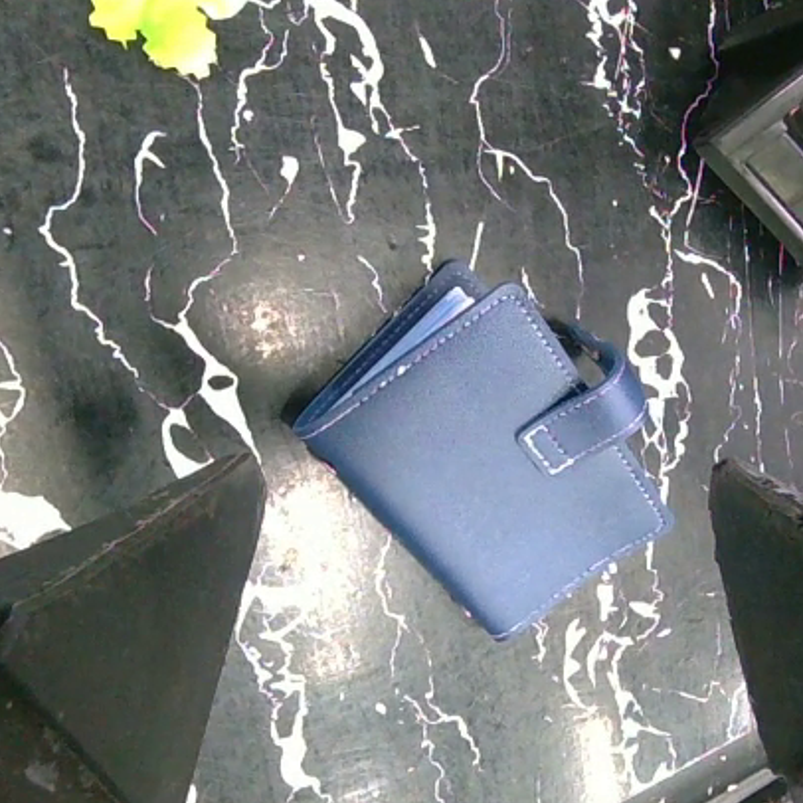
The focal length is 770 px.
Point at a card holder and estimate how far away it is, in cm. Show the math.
Location: (475, 444)
Opposite edges: (387, 325), (619, 557)
Span in pixels = √((619 - 387)² + (557 - 325)²) = 328 px
Real span ≈ 11.0 cm
Depth = focal length × real span / span in pixels = 770 × 11.0 / 328 = 25.8 cm
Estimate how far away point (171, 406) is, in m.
0.218
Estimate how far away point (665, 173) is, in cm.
29.2
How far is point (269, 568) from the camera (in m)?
0.235
